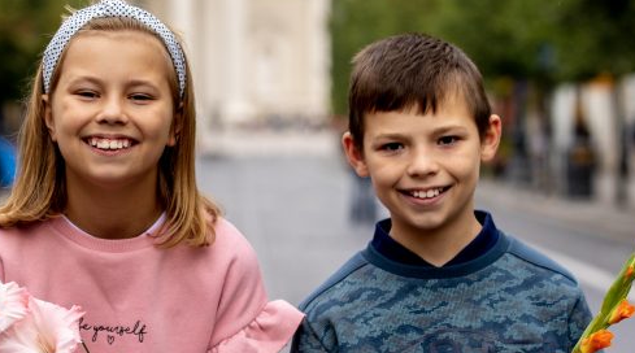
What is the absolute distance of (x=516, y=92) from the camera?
48441 mm

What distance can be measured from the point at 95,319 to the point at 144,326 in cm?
8

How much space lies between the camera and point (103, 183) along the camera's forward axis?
9.26 ft

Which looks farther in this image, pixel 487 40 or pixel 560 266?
pixel 487 40

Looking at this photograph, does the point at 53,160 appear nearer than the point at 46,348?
No

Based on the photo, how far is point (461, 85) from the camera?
2.85 m

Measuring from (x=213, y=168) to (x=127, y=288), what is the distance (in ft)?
233

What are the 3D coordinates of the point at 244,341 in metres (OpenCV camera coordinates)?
(-0.11, 0.25, 2.83)

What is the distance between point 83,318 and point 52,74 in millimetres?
373

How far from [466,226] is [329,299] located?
9.4 inches

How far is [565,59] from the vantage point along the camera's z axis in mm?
35680

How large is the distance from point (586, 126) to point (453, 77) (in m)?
36.6

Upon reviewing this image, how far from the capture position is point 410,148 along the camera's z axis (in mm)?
2824

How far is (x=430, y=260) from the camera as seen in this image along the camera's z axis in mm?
2893

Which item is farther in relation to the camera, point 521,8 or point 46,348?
point 521,8

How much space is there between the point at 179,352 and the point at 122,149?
1.04 feet

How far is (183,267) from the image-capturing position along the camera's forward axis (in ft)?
9.47

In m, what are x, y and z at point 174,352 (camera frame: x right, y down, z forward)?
(-0.21, 0.26, 2.84)

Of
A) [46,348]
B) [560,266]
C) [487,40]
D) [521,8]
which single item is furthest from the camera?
[487,40]

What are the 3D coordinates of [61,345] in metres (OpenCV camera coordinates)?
(-0.32, 0.21, 2.37)

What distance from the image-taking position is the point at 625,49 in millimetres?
28183

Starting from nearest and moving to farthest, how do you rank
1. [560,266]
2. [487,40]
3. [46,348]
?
[46,348] → [560,266] → [487,40]

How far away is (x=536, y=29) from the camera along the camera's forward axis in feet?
112
